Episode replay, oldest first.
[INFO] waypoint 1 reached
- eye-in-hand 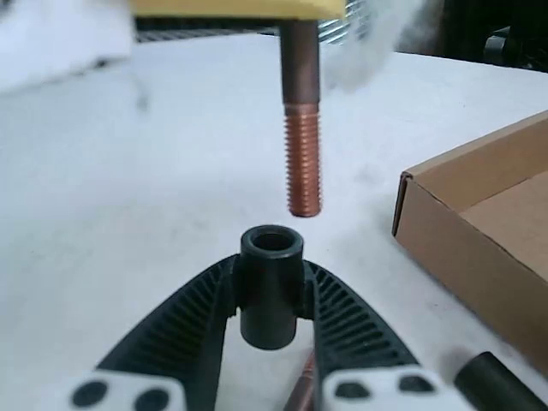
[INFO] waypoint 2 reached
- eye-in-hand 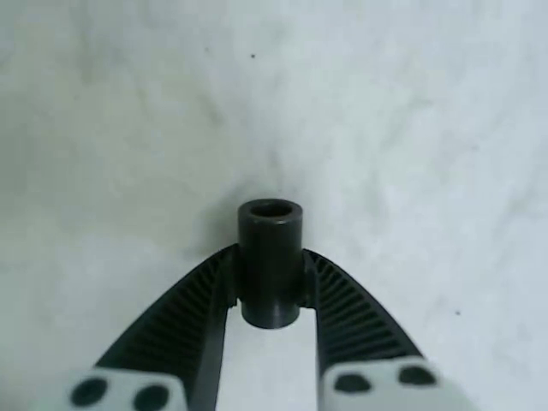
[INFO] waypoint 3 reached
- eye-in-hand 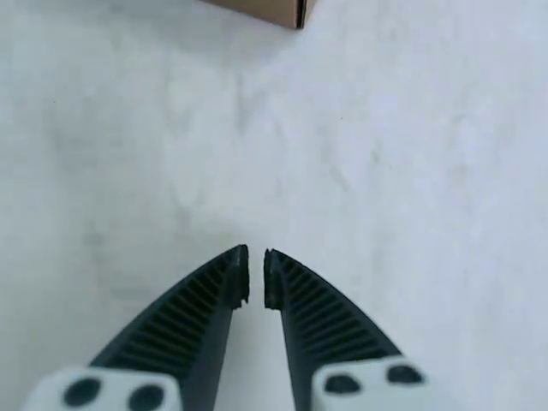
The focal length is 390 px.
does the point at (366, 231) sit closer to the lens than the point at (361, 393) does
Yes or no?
No.
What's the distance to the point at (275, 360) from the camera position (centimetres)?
17.0 cm.
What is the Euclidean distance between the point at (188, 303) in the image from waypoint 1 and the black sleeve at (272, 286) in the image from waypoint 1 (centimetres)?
About 2.6 cm, straight-line.
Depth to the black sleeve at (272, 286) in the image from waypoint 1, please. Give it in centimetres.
It's 11.8 cm away.
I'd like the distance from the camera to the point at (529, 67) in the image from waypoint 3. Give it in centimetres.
Maybe 19.9 cm.
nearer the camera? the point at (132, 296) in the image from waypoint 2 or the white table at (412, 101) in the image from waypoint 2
Should be the white table at (412, 101) in the image from waypoint 2.
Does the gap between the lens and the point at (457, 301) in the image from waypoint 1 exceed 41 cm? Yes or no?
No.
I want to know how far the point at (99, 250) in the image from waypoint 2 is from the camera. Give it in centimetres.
Close to 14.1 cm.
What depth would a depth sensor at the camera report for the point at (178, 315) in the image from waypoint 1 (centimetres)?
Close to 10.0 cm.
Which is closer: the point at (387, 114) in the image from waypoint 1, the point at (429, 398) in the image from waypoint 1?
The point at (429, 398) in the image from waypoint 1, it seems.
